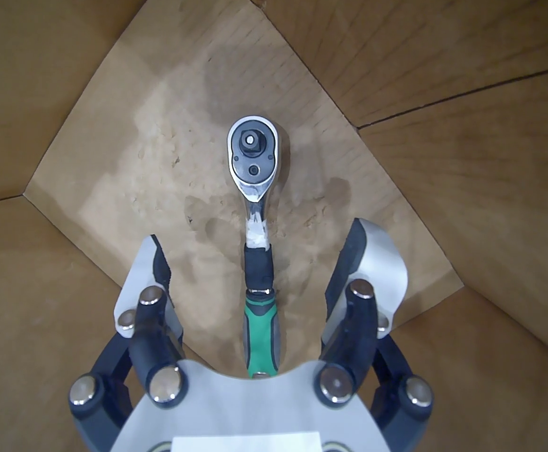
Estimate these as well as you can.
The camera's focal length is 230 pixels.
Input: How far back from the lens is the spot at (297, 207)? Use a full sentence.
Output: From the lens, the spot at (297, 207) is about 6.6 in away.
Input: Less than 1 in between the lens and the spot at (357, 341)? (Y/N)
Output: N.
Input: How far away does the spot at (130, 1) sit from the point where this was shot? Use a full sentence.
Output: The distance from the camera to the spot at (130, 1) comes out to 5.2 in.
Input: Tell me how far into the scene the spot at (355, 247) sits, measured from the camera. Use a full sentence.
Output: The spot at (355, 247) has a depth from the camera of 3.8 in.
Input: How far does the camera sit from the spot at (356, 294)? Use a full sentence.
Output: From the viewpoint of this photo, the spot at (356, 294) is 3.2 in away.
Input: How far is the spot at (367, 293) from me, looking through this camera? Use a full sentence.
Output: Relative to the camera, the spot at (367, 293) sits at a depth of 3.2 in.
Input: I'd like the distance from the camera to the spot at (79, 415). Use a full sentence.
Output: The spot at (79, 415) has a depth from the camera of 2.4 in.
Input: How far apart, point to point, are the spot at (356, 294) and the spot at (130, 1)? Use a full sentence.
Output: A straight line from the spot at (356, 294) to the spot at (130, 1) would be 8.7 in long.
